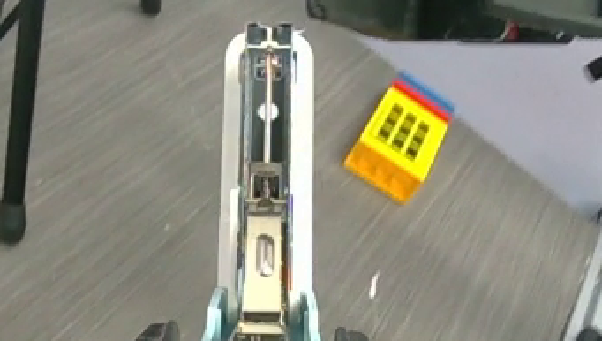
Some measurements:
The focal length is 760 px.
Prompt: Answer this for the image: the spot at pixel x=62, y=234 closer to the camera than the spot at pixel x=597, y=313? Yes or no?
Response: Yes

Prompt: 0.3 meters — is the spot at pixel x=348, y=99 closer than that to the camera? Yes or no?
Response: No

Prompt: Of the two, the spot at pixel x=375, y=110 and the spot at pixel x=362, y=248, which is closest to the camera?
Response: spot at pixel x=362, y=248

Prompt: How far is it from the spot at pixel x=380, y=241 over to the spot at pixel x=362, y=248? Answer in m.
Response: 0.022

